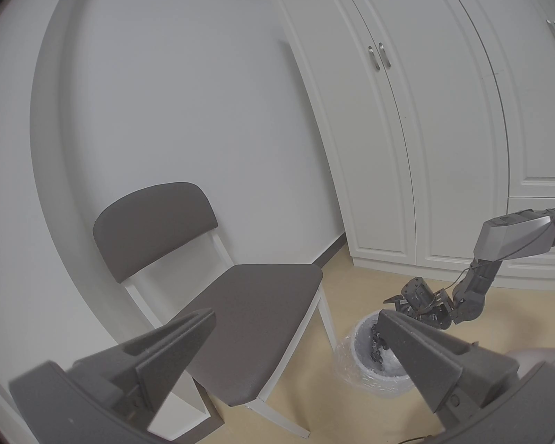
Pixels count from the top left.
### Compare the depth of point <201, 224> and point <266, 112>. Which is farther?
Point <266, 112>

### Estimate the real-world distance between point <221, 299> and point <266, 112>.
92.3 cm

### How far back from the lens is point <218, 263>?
75.8 cm

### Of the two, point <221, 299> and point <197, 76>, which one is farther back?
Point <197, 76>

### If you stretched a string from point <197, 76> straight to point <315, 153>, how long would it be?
83.1 cm

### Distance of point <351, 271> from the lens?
105.5 cm

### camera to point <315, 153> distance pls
115.7 cm

